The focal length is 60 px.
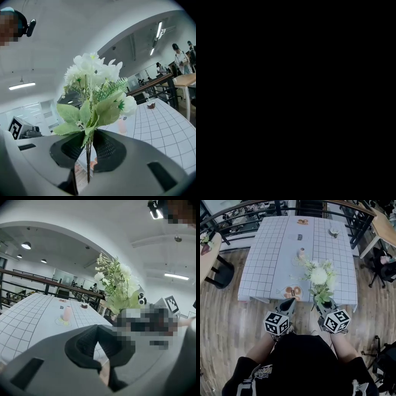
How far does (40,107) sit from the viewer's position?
2299 mm

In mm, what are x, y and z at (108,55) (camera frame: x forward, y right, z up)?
(3035, 664, 2517)

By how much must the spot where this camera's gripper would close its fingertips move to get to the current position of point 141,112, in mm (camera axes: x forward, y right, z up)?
(500, 531, -110)

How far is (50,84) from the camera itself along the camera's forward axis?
2.921 m

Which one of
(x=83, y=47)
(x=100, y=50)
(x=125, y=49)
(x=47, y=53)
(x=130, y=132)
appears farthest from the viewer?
(x=125, y=49)

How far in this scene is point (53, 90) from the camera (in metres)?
3.033

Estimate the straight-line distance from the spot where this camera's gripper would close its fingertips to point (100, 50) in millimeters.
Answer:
1604

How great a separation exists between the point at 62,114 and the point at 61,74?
3.039 metres

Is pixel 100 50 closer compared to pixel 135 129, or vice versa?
pixel 135 129

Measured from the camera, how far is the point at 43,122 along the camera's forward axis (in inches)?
85.61

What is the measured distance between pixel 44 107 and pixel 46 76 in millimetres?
1941

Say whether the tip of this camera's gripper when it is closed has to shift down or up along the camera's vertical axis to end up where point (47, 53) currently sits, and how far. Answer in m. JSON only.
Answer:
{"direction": "up", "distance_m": 1.923}

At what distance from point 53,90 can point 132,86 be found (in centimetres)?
667.9

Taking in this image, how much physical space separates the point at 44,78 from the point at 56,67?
102.8cm

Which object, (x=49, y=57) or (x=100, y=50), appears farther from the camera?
(x=49, y=57)

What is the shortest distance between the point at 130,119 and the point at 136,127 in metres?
0.169

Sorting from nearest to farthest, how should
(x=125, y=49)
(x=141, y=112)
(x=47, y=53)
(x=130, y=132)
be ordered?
(x=130, y=132), (x=141, y=112), (x=47, y=53), (x=125, y=49)

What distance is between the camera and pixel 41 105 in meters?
2.571

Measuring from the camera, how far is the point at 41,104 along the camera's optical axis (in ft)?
8.460

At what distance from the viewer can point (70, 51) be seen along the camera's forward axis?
165.7 centimetres

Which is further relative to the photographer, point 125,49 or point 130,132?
point 125,49

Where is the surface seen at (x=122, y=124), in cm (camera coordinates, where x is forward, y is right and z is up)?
(42.4, 19.9, -20.8)

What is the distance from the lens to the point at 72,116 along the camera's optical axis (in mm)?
93

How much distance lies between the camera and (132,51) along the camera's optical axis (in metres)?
3.217

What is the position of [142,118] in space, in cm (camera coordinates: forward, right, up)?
(48.8, 43.6, -19.2)

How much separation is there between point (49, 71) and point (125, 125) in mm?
3781

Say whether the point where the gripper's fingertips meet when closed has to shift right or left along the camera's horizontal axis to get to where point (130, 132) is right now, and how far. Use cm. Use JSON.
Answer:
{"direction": "right", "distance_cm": 28.0}
